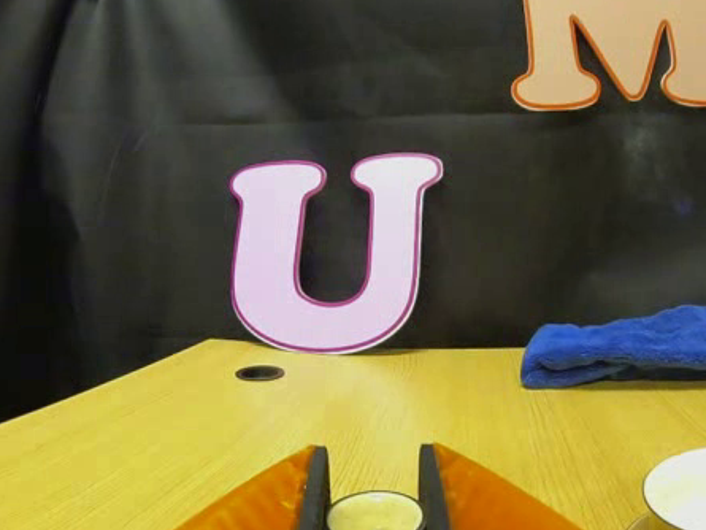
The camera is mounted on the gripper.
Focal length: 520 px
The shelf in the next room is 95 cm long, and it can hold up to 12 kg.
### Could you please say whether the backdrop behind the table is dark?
Yes, it is dark.

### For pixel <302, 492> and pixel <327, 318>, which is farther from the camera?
pixel <327, 318>

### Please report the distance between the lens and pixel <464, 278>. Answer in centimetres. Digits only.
71.6

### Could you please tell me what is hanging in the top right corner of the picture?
A cut-out letter M

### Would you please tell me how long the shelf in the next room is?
The shelf in the next room is 95 cm long.

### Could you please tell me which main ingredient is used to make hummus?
Chickpeas

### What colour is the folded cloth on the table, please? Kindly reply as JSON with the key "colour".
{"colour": "blue"}

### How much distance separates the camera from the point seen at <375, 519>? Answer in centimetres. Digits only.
8.6

